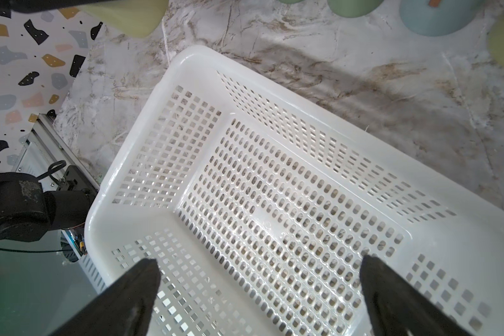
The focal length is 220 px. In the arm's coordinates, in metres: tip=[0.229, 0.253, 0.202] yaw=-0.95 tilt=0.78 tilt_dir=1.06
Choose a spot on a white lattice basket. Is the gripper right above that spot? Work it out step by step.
White lattice basket: pixel (191, 55)
Spot straight below the gripper: (319, 225)
Error right in the picture ≈ -0.120 m
Error up in the picture ≈ 0.177 m
Picture right, in the arm's axes = (cos(yaw), sin(yaw)) = (cos(-0.95), sin(-0.95)) = (0.582, -0.813)
Picture up, in the arm's axes = (-sin(yaw), cos(yaw)) = (0.813, 0.582)
Move = error right * picture right + error up * picture up = -0.120 * (0.582, -0.813) + 0.177 * (0.813, 0.582) = (0.074, 0.201) m
New position = tip + move = (0.229, 0.253) + (0.074, 0.201) = (0.303, 0.454) m
Distance to move = sqrt(0.074^2 + 0.201^2) = 0.214 m
Lined up (within 0.02 m)? 0.214 >= 0.02, so no
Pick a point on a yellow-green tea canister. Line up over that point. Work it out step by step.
Yellow-green tea canister: pixel (148, 3)
Spot straight below the gripper: (319, 225)
Error right in the picture ≈ -0.128 m
Error up in the picture ≈ 0.196 m
Picture right, in the arm's axes = (cos(yaw), sin(yaw)) = (cos(-0.95), sin(-0.95)) = (0.582, -0.813)
Picture up, in the arm's axes = (-sin(yaw), cos(yaw)) = (0.813, 0.582)
Move = error right * picture right + error up * picture up = -0.128 * (0.582, -0.813) + 0.196 * (0.813, 0.582) = (0.085, 0.218) m
New position = tip + move = (0.229, 0.253) + (0.085, 0.218) = (0.314, 0.471) m
Distance to move = sqrt(0.085^2 + 0.218^2) = 0.234 m
Lined up to begin with (within 0.02 m)? 0.234 >= 0.02, so no
